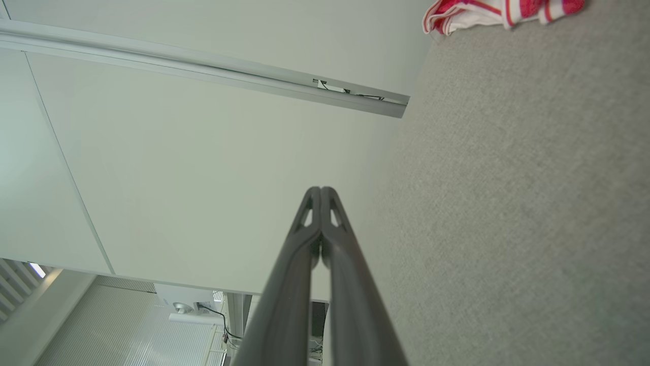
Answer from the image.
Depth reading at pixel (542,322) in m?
roughly 0.129 meters
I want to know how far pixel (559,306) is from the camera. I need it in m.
roughly 0.122 meters
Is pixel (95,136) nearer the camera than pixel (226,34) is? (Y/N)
N
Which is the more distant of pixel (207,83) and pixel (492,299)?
pixel (207,83)
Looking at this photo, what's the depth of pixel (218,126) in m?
roughly 0.705 meters
